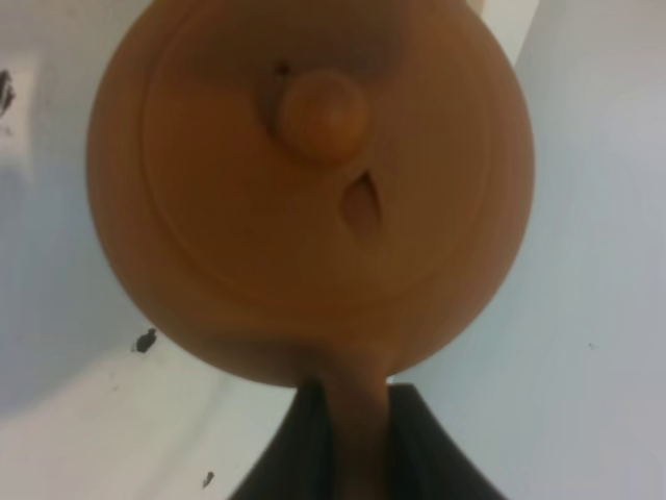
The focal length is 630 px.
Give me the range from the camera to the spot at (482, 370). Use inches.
I'd estimate 19 inches.
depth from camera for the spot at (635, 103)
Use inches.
Estimated at 16 inches.
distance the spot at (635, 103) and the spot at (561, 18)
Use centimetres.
It's about 8 centimetres.
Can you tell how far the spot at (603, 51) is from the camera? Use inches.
It's roughly 16 inches from the lens.
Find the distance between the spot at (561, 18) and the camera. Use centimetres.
It's roughly 43 centimetres from the lens.
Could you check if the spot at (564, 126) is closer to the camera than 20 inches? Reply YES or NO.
YES
